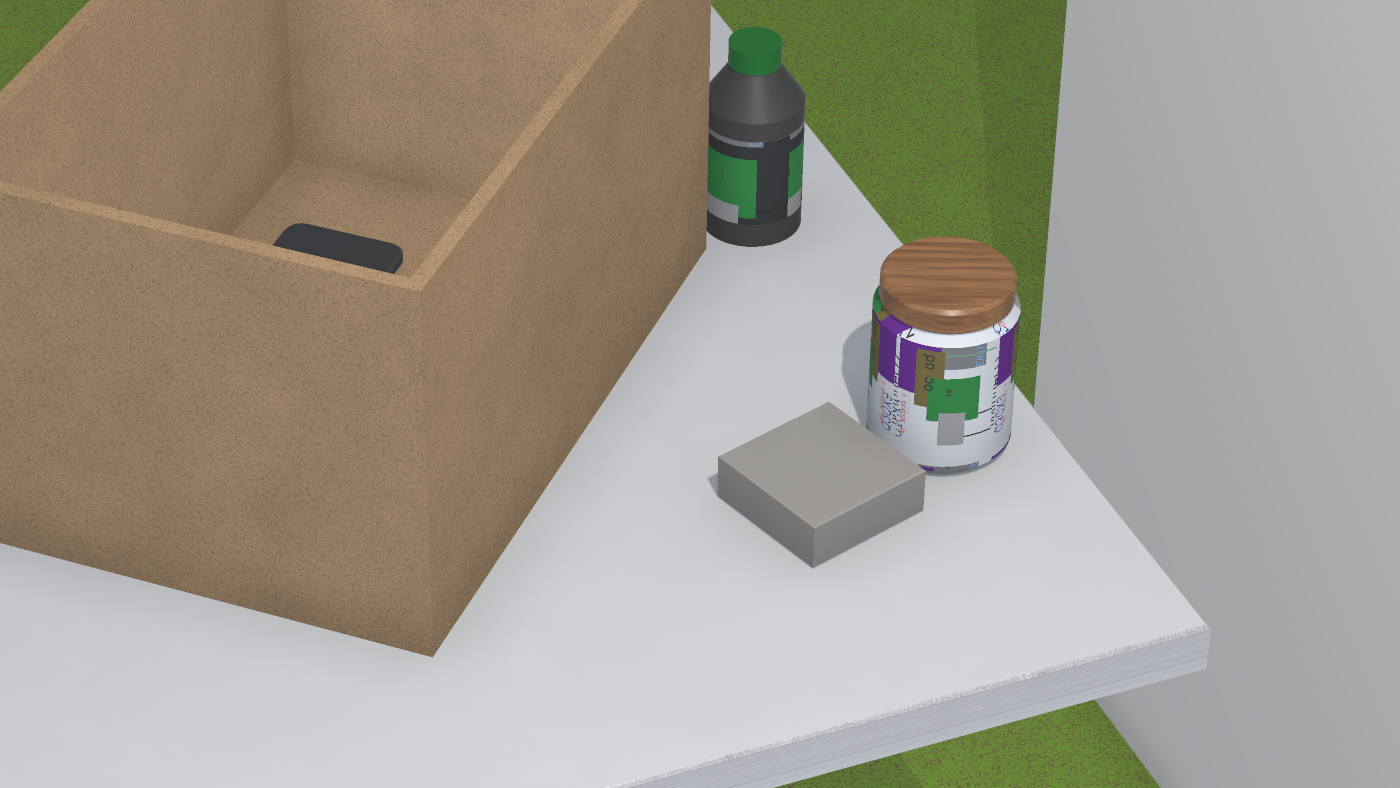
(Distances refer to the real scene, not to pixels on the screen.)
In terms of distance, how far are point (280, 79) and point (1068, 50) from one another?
0.642m

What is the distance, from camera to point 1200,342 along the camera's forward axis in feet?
8.397

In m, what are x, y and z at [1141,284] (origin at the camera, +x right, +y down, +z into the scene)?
(0.295, -0.073, 2.623)

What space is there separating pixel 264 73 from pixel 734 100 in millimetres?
267

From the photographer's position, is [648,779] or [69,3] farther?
[69,3]

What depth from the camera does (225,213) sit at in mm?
2201

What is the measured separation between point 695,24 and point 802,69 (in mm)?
1436

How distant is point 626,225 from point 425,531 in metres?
0.258

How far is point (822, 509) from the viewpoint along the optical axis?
198.5 cm

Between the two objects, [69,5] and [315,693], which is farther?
[69,5]

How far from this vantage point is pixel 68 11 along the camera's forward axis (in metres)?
3.594

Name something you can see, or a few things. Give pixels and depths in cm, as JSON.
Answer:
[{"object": "box", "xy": [821, 484], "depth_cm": 200.1}, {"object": "bottle", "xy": [755, 143], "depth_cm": 217.6}]

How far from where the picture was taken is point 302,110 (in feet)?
7.398

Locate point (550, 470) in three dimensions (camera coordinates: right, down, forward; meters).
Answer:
(-0.078, 0.040, 2.040)

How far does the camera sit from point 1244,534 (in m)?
2.562

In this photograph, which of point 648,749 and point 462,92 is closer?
point 648,749

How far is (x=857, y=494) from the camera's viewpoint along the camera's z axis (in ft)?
6.545

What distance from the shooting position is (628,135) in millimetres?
2037
